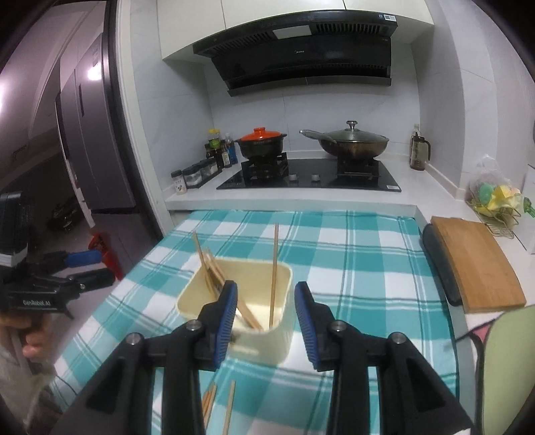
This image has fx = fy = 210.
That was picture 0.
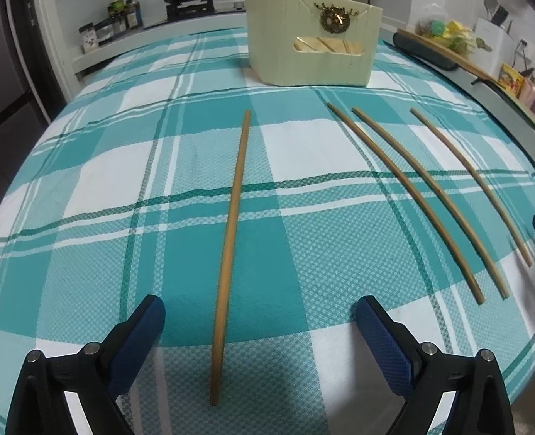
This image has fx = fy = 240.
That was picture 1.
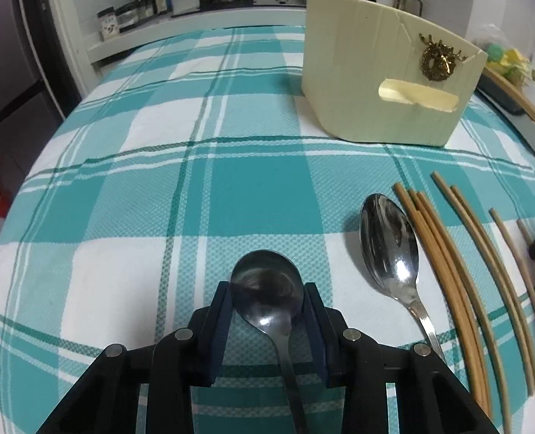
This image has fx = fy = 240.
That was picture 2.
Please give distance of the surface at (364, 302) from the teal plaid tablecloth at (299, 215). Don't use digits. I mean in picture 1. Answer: Sixty-five millimetres
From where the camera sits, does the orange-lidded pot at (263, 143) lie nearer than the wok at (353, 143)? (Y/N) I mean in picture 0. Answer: N
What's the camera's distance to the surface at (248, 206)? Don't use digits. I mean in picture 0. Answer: Seven hundred forty-six millimetres
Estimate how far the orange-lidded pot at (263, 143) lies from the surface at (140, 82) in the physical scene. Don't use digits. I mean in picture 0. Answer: Six hundred forty-four millimetres
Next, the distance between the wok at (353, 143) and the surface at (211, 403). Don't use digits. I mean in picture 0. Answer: Eight hundred thirty-four millimetres
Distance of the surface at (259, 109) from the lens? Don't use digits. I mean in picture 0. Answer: One thousand fifty-four millimetres
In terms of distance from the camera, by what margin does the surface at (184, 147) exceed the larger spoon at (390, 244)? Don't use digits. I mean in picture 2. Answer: Seventy-five millimetres
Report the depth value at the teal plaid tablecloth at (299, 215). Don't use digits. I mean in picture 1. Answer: One hundred forty-four millimetres
